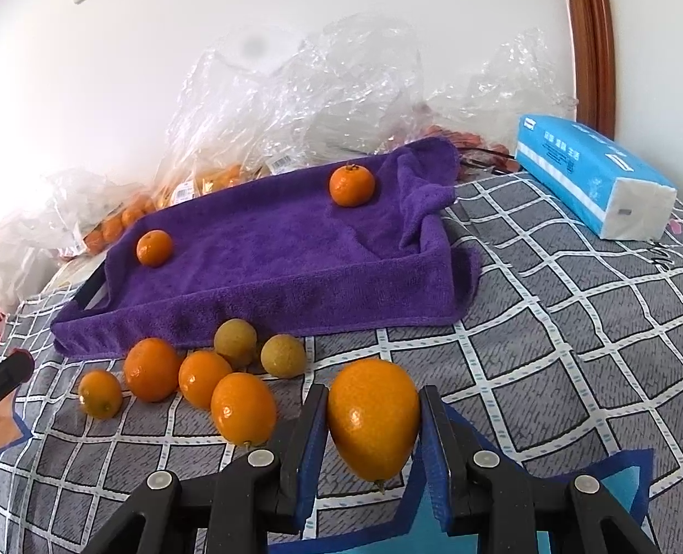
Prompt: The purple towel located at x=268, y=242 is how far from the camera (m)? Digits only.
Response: 0.298

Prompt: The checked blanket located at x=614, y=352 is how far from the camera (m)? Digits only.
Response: 0.129

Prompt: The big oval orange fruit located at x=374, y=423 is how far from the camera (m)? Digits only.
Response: 0.092

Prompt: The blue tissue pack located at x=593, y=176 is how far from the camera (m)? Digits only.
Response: 0.193

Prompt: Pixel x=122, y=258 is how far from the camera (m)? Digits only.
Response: 0.324

